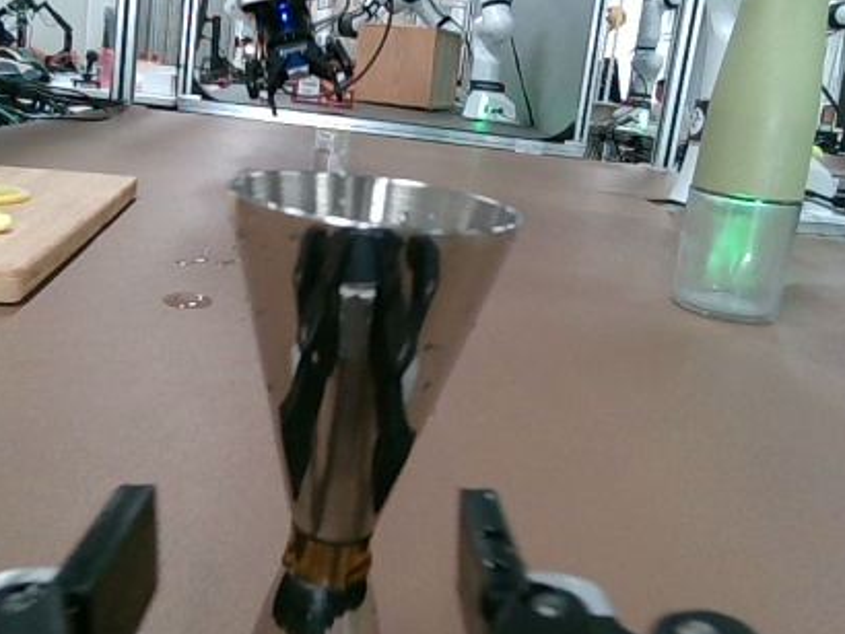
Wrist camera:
[request] Is the jigger located at (x=361, y=315) located at the right of the gripper, in this picture? Answer yes or no.
[reply] Yes.
[request] What's the depth to the jigger located at (x=361, y=315), in cm? A rough figure will do. Leave out the unit.
[reply] 12
